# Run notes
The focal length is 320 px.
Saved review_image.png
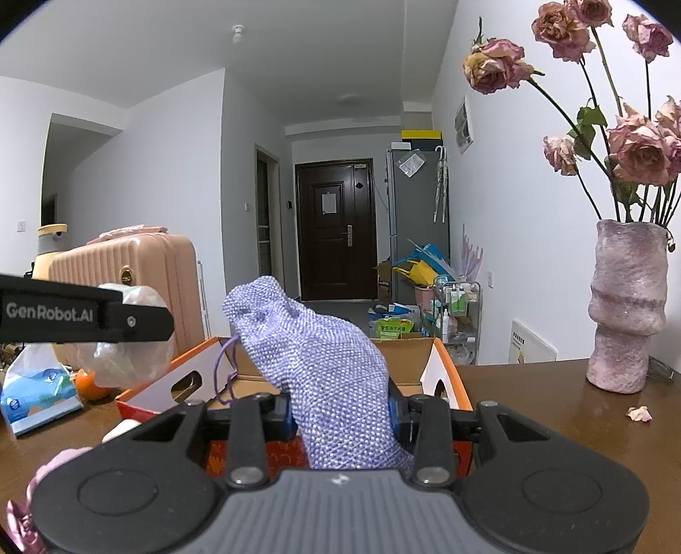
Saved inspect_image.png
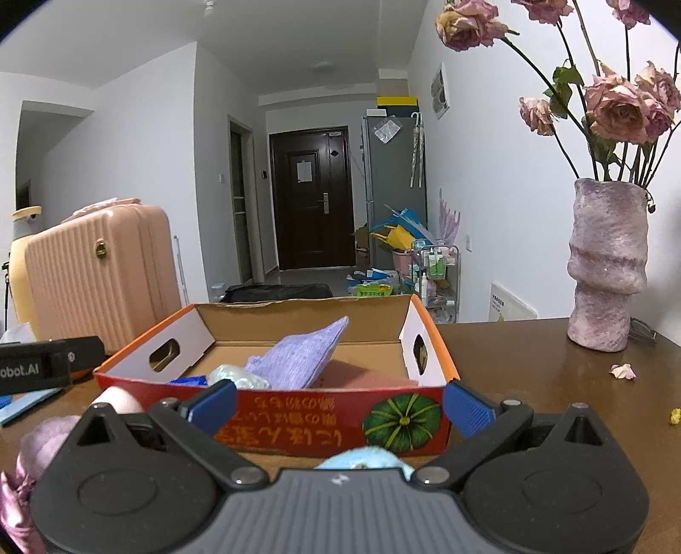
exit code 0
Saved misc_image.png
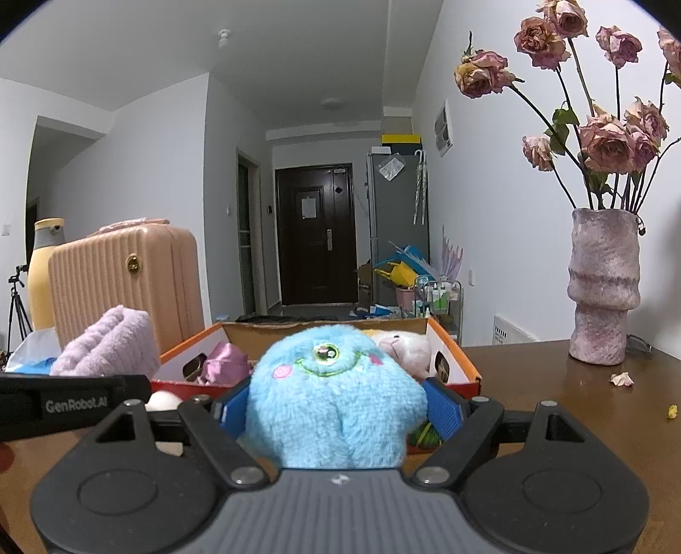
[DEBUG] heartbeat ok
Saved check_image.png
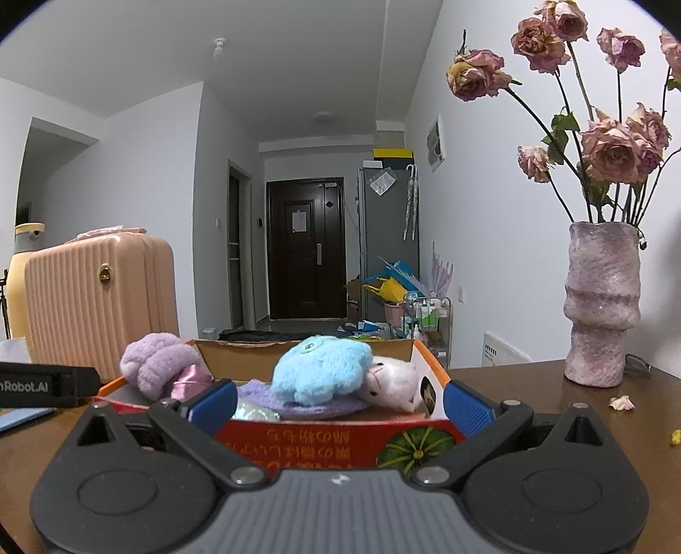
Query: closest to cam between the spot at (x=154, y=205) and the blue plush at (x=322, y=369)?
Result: the blue plush at (x=322, y=369)
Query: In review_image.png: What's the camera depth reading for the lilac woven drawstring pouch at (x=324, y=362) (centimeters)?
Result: 11.3 cm
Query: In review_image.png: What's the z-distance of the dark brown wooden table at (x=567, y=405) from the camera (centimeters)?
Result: 31.8 cm
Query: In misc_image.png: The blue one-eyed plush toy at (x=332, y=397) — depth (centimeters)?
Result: 12.3 cm
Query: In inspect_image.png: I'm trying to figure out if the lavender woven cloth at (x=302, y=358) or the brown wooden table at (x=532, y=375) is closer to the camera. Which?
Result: the lavender woven cloth
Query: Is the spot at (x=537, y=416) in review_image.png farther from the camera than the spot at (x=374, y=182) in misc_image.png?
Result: no
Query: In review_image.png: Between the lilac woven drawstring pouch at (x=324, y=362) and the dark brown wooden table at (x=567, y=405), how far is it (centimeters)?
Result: 37.6 cm
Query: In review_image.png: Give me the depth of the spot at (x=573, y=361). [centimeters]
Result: 43.9 cm
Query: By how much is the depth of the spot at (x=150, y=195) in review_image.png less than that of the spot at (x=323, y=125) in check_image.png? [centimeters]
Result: 112.0 cm
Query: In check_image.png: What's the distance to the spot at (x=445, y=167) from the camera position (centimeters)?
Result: 184.1 cm
